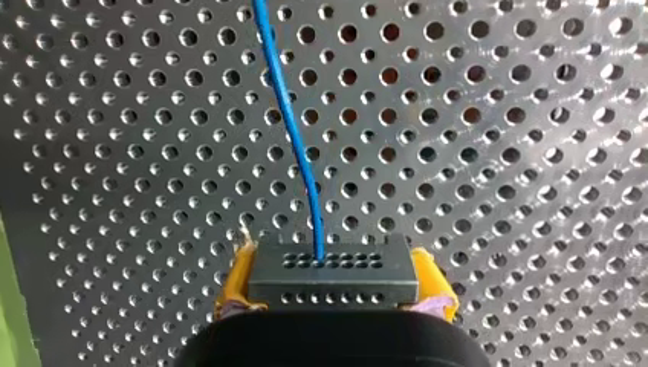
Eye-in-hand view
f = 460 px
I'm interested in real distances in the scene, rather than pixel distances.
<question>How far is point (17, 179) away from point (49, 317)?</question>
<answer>10.0 cm</answer>
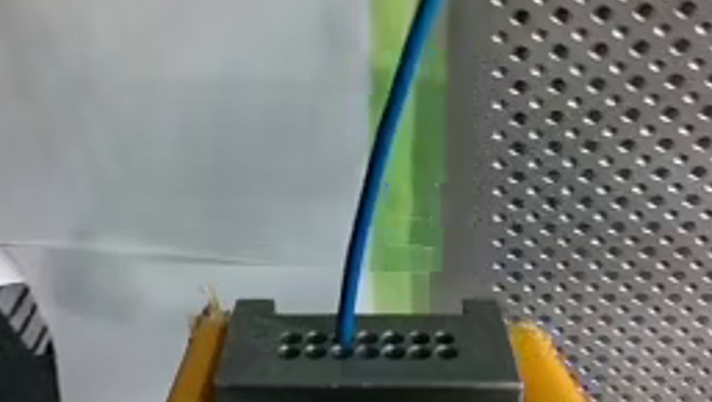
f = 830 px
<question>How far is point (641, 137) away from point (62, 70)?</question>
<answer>33.2 cm</answer>
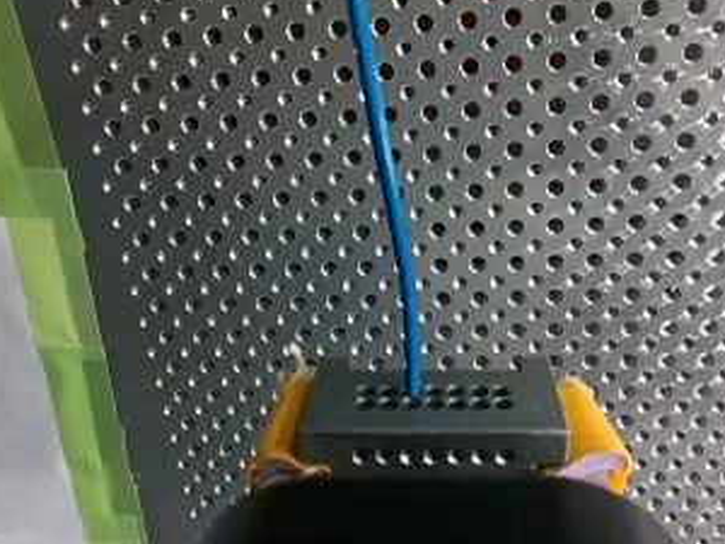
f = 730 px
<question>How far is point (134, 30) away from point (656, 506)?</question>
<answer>39.1 cm</answer>
